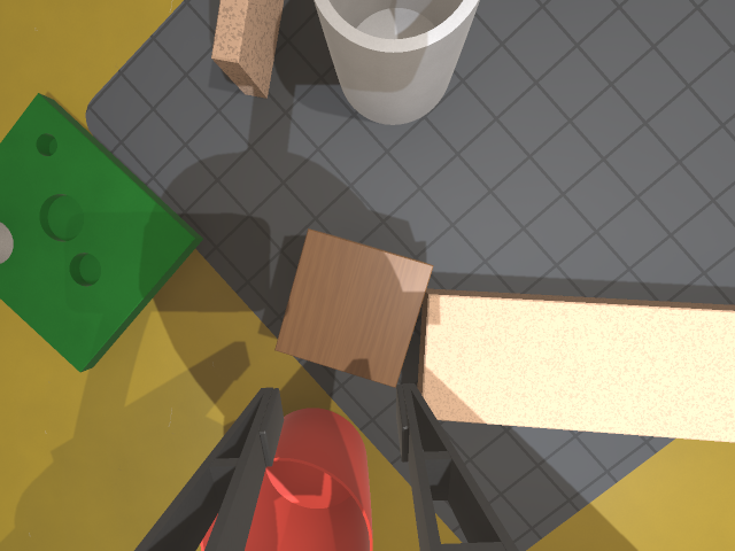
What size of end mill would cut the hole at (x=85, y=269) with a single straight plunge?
2.0 cm

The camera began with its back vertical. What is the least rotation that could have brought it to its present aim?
84°

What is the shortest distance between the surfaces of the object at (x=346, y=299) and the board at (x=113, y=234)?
7.4 cm

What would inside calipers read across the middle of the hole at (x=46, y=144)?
1.3 cm

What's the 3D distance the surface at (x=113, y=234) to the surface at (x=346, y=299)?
15.5 cm

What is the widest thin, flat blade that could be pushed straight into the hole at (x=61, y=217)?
2.8 cm

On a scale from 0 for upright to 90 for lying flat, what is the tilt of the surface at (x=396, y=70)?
0°

